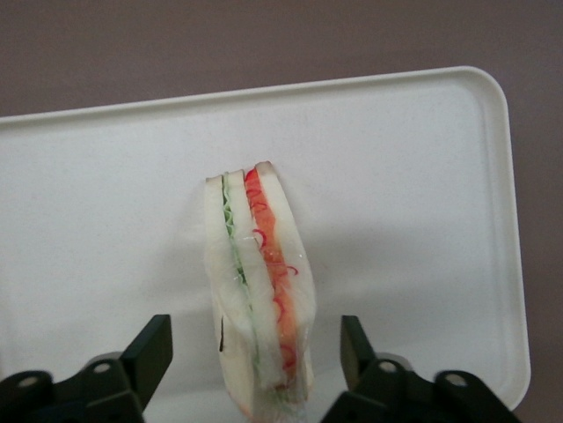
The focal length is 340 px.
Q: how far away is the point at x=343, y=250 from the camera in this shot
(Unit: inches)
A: approximately 9.7 in
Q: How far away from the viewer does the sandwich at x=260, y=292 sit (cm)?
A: approximately 16.9 cm
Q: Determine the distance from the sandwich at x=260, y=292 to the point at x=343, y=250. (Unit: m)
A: approximately 0.095 m
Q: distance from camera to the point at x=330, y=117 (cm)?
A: approximately 23.9 cm
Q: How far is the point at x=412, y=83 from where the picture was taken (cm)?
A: approximately 24.5 cm
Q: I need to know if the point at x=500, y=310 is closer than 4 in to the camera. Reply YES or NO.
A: NO
